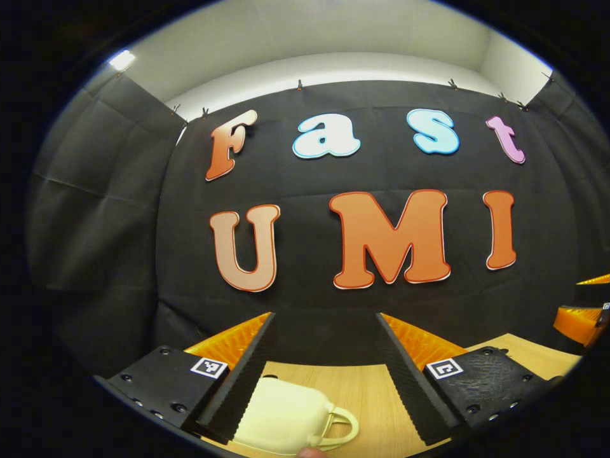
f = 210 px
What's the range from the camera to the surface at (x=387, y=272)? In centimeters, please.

about 57.9 cm

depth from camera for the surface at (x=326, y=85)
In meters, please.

about 0.685 m

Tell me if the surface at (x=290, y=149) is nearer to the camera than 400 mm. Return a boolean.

false

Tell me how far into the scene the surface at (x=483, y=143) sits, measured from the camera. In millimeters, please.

about 515 mm

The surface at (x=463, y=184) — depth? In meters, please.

about 0.526 m

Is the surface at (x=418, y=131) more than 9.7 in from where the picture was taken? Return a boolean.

true

